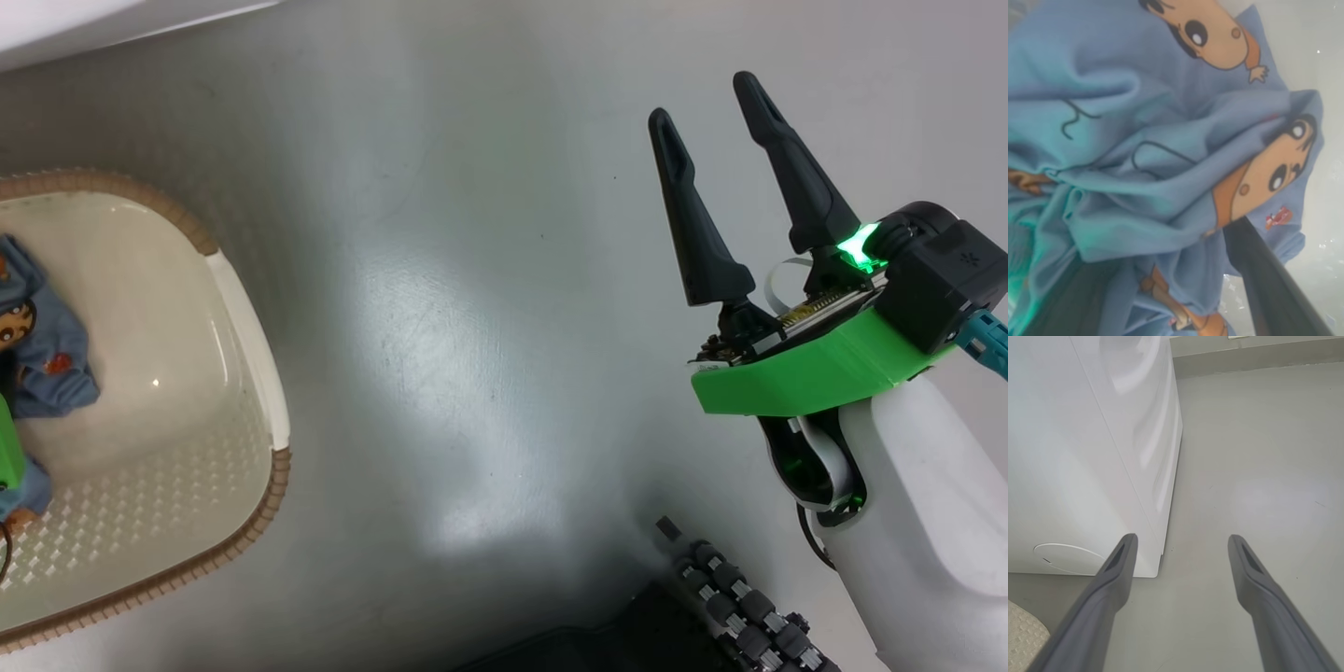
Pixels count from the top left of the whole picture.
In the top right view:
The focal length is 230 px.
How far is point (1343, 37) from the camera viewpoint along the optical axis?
10.9cm

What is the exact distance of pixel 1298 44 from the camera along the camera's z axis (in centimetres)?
11.0

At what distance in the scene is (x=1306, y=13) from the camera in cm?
10.5

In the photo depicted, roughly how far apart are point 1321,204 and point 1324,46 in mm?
87

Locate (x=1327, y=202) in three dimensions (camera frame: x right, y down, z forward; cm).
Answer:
(9.3, 2.1, 13.3)

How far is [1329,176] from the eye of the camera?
0.426 ft

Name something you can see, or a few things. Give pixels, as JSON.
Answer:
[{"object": "clothes", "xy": [1125, 154]}]

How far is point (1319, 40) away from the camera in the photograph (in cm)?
11.0

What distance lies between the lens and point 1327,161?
0.419 ft

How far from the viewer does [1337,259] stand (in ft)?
0.471

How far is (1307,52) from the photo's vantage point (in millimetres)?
111

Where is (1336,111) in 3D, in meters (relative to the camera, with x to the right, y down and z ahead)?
(0.087, -0.031, 0.120)
